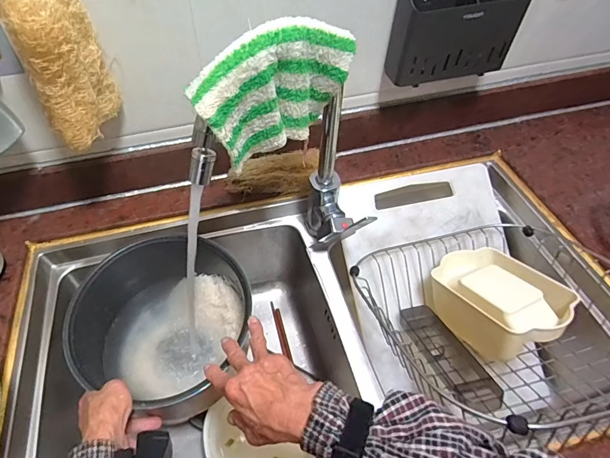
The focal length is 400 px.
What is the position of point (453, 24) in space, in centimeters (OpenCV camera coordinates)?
(20.4, -28.7, 56.4)

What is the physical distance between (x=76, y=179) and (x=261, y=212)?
30.5cm

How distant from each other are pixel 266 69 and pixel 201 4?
208 millimetres

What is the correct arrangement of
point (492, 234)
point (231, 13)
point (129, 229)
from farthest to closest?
point (492, 234) → point (129, 229) → point (231, 13)

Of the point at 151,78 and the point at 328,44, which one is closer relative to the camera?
the point at 328,44

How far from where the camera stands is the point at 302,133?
0.426 metres

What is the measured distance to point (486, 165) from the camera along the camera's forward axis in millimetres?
756

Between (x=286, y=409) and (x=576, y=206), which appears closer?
(x=286, y=409)

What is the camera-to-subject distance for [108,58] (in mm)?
486

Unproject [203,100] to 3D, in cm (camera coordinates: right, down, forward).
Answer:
(-9.1, -11.4, 33.9)

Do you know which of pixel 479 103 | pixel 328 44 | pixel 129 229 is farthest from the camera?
pixel 479 103

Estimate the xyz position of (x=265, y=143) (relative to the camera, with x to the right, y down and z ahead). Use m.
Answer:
(-0.043, -0.090, 0.410)

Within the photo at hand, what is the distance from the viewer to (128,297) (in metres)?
0.610

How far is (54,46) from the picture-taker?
14.96 inches

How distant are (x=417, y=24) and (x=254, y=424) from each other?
0.529 meters

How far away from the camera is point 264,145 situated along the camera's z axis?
0.412 m

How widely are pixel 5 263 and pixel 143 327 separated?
0.224 meters

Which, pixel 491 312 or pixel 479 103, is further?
pixel 479 103

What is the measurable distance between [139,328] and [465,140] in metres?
0.669

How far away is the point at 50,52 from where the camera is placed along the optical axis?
14.89 inches

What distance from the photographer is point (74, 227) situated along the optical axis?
1.993 ft

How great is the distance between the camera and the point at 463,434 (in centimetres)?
33.1

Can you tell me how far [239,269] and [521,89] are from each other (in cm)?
61.9
